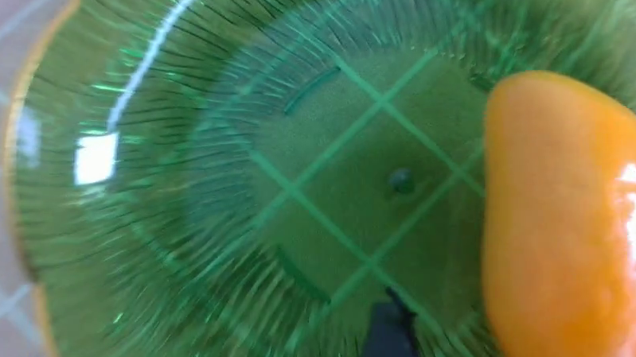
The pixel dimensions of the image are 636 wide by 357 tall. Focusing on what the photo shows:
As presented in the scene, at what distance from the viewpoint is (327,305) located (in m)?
0.237

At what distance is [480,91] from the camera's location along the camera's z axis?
0.254 metres

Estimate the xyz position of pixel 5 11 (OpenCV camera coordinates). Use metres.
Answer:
(-0.118, -0.063, 0.275)

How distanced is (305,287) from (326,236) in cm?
1.9

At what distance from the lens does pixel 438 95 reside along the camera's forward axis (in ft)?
0.831

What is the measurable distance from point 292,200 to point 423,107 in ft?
0.187

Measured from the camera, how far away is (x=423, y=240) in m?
0.242

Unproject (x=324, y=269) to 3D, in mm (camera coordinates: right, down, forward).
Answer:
(2, 31, 240)

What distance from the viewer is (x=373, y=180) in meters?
0.247

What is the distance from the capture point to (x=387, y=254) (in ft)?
0.792

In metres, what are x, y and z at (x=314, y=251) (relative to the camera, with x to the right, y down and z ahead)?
(-0.001, 0.025, 0.242)

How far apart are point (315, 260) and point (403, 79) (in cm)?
7.2

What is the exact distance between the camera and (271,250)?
0.791 feet

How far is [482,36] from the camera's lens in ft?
0.835

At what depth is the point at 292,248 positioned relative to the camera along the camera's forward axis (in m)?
0.242
